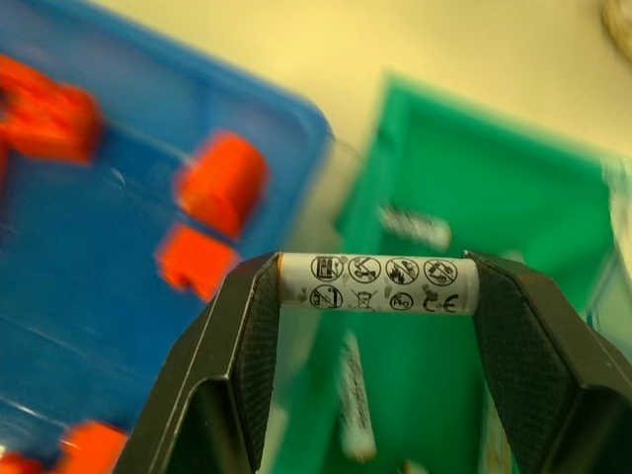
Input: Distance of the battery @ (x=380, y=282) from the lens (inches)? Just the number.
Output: 3.6
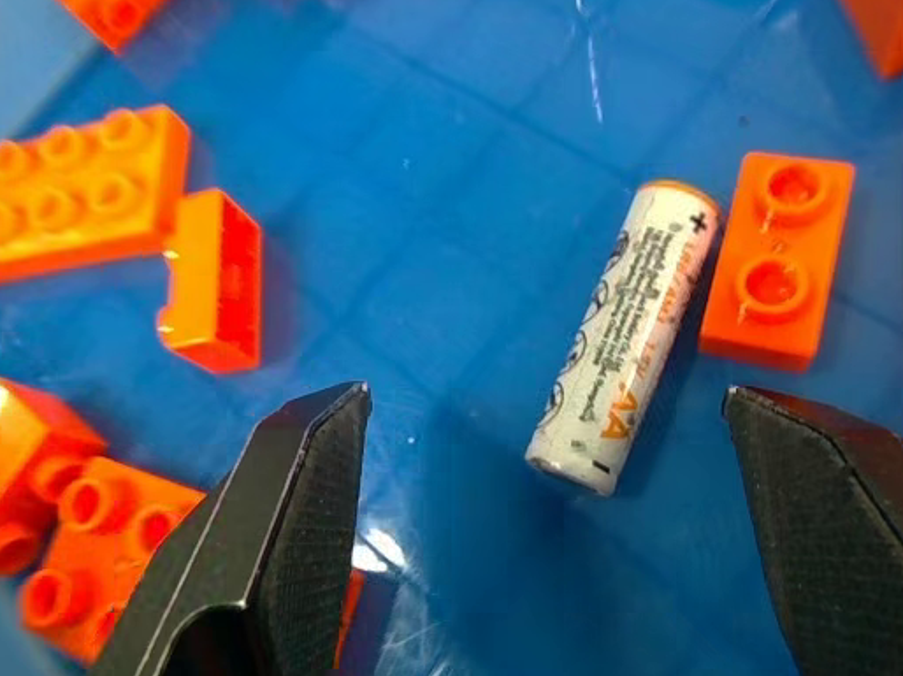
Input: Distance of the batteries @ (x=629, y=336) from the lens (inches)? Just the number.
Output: 4.3
